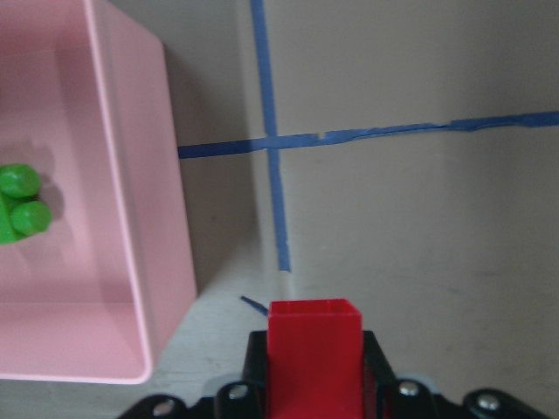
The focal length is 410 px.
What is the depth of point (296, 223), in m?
0.341
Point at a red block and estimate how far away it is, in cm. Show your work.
Pixel: (315, 336)
Edges: (268, 359), (362, 359)
Size in the image = 362 − 268 = 94 px
True size ≈ 3.2 cm
Depth = focal length × true size / size in the image = 410 × 3.2 / 94 = 14.0 cm
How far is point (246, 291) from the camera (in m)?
0.367
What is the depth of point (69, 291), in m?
0.396
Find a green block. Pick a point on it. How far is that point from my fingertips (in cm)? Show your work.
Where the fingertips would meet: pixel (311, 355), depth ≈ 16.0 cm
Green block: pixel (26, 217), depth ≈ 33.7 cm
Forward = object depth − fingertip depth = 33.7 − 16.0 = 17.7 cm
Right of the fingertips ≈ -22.4 cm
Down from the fingertips ≈ -5.1 cm
Straight-line distance = √(forward² + right² + down²) = √(17.7² + (-22.4)² + (-5.1)²) = 29.0 cm
